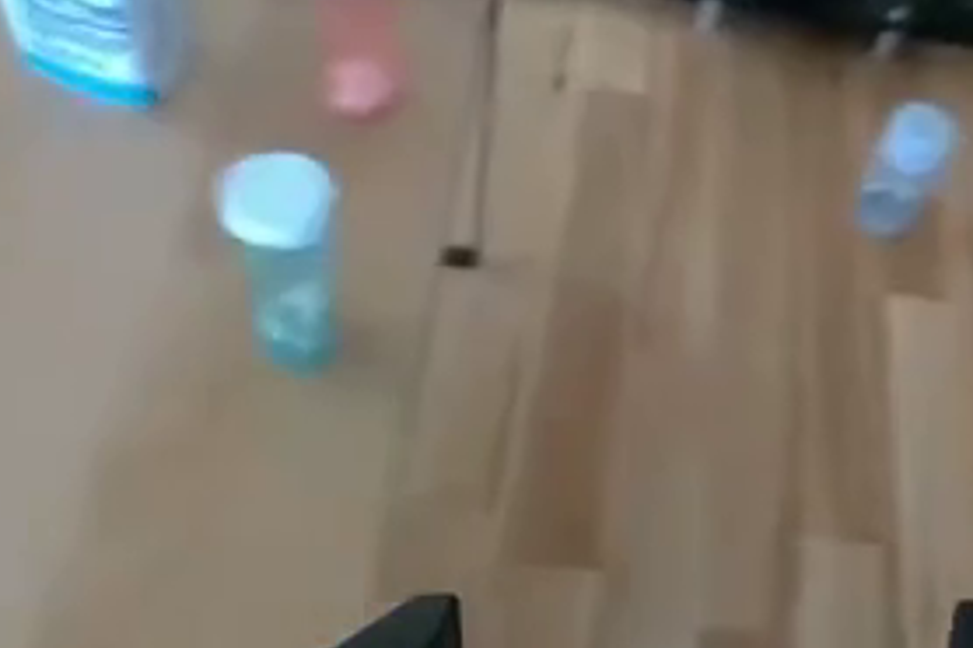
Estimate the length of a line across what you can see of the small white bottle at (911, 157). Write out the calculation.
Physical size: about 7.2 cm
Endpoints: (873, 236), (937, 107)
Apparent size = sqrt((937 - 873)^2 + (236 - 107)^2) = 144 px
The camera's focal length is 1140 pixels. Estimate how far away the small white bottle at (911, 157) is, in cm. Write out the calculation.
Depth = focal length * physical size / apparent size = 1140 * 7.2 / 144 = 57.0 cm
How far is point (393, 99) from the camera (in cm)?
38.1
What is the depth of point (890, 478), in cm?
51.1
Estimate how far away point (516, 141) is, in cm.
58.2
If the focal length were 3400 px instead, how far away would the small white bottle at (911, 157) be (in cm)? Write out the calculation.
Depth = focal length * physical size / apparent size = 3400 * 7.2 / 144 = 170.0 cm
